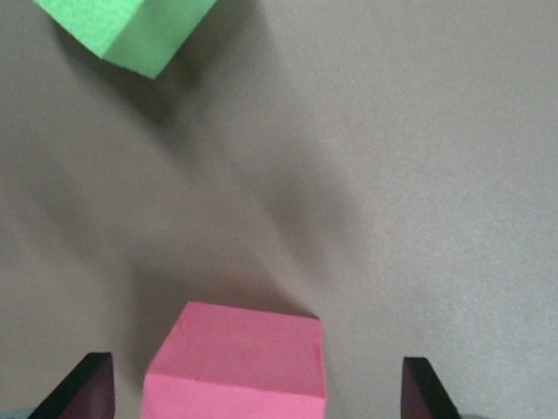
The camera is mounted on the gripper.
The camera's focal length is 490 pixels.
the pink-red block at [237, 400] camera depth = 15 cm
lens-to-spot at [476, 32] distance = 19 cm
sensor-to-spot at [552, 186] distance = 20 cm
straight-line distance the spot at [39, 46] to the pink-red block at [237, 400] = 16 cm
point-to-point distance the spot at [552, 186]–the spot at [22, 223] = 23 cm
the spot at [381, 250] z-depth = 21 cm
